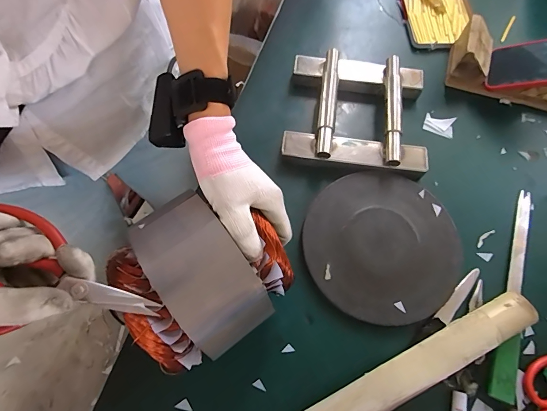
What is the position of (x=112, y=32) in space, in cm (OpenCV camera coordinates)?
(-14.5, -15.5, 30.7)

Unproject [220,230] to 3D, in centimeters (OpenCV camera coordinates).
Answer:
(-4.5, 2.2, 28.8)

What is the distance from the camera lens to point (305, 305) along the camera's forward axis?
40.7cm

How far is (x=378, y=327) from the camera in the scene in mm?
390

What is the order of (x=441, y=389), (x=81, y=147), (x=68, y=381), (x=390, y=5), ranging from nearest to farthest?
1. (x=81, y=147)
2. (x=441, y=389)
3. (x=390, y=5)
4. (x=68, y=381)

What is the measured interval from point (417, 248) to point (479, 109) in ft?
0.899

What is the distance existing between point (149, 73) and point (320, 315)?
13.02 inches

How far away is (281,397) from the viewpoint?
0.370 m

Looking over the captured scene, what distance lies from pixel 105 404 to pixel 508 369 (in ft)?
1.465

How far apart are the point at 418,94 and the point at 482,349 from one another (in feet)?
1.175

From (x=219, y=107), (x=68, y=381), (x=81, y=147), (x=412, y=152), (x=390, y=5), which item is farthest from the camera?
(x=68, y=381)

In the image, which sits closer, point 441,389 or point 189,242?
point 189,242

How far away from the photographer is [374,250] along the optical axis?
1.402 feet

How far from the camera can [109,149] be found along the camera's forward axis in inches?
14.56

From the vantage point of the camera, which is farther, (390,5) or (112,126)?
(390,5)

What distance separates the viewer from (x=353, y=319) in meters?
0.394

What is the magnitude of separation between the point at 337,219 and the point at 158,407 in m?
0.302

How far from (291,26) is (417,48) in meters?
0.213

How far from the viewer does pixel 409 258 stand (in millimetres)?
420

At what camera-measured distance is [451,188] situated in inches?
18.76

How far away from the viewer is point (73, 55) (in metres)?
0.278

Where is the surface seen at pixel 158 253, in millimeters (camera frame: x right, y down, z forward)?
(-95, 40, 281)

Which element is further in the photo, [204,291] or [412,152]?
[412,152]
